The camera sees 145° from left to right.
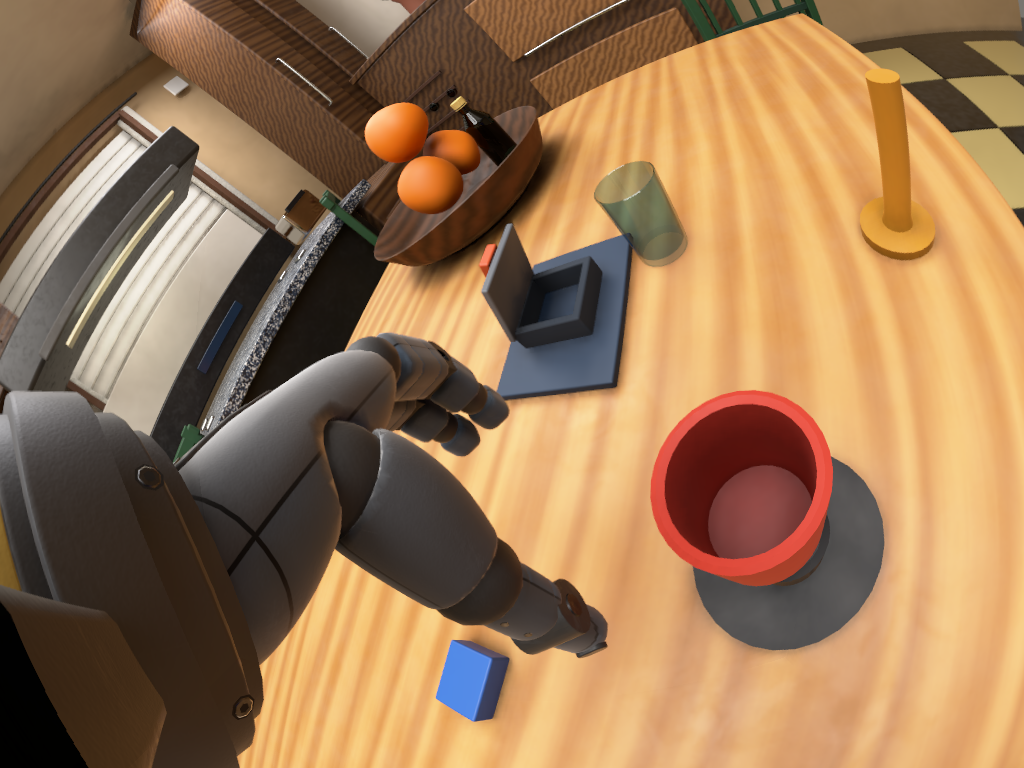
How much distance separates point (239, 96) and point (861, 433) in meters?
2.75

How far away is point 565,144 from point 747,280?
0.51m

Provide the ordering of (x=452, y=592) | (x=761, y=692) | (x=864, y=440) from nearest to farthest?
(x=452, y=592) < (x=761, y=692) < (x=864, y=440)

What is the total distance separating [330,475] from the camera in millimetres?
61

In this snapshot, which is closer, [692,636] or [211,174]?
[692,636]

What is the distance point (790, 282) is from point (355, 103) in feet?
7.47

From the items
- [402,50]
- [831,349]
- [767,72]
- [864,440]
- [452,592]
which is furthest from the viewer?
[402,50]

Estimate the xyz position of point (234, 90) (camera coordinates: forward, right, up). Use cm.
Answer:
(146.2, -156.2, 165.2)

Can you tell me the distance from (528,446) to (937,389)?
0.32 meters

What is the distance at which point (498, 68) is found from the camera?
151.3 cm

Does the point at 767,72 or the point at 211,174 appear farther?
the point at 211,174

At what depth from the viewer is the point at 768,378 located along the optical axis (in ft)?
0.77

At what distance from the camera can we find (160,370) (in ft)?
5.04

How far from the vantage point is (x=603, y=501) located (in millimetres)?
276

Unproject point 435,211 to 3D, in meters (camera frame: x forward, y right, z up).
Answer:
(0.626, -0.128, 0.288)

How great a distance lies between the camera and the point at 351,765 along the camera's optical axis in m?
0.27

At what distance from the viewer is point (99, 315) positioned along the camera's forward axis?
43.05 inches

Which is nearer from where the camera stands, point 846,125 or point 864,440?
point 864,440

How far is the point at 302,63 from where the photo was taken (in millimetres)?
1430

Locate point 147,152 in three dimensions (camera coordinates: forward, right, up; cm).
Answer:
(96.3, -147.8, 93.9)

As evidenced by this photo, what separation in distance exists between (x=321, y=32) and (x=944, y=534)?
2816 millimetres

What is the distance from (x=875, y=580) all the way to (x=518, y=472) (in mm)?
280

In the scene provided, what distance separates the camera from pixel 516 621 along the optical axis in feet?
0.28
